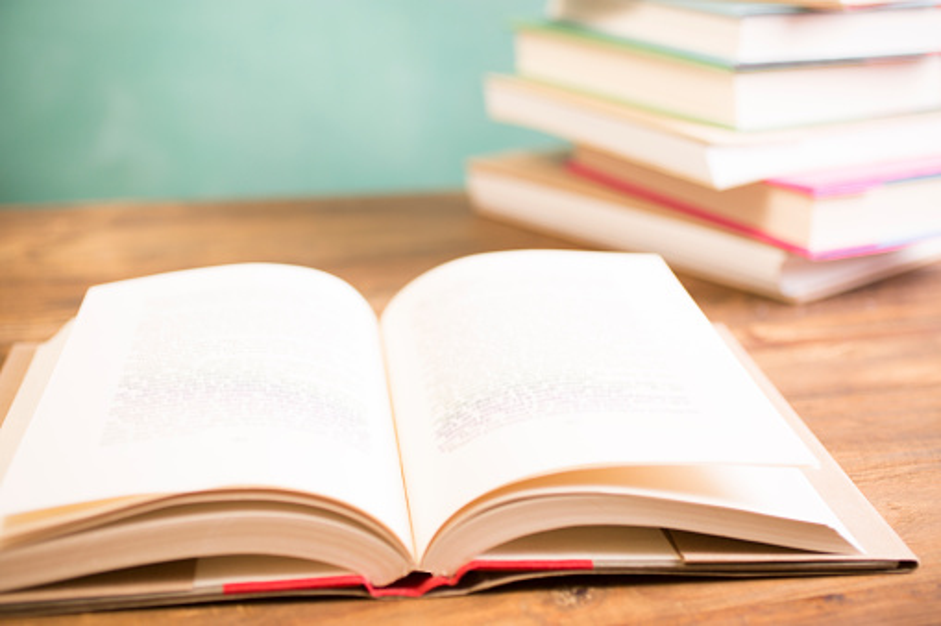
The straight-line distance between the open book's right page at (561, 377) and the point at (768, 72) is 26.5 cm.
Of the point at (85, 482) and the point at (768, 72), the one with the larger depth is the point at (768, 72).
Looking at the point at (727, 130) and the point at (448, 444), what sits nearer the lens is the point at (448, 444).
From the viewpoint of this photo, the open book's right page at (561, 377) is 58.6 cm away.
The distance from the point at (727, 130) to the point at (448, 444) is 28.8 cm.
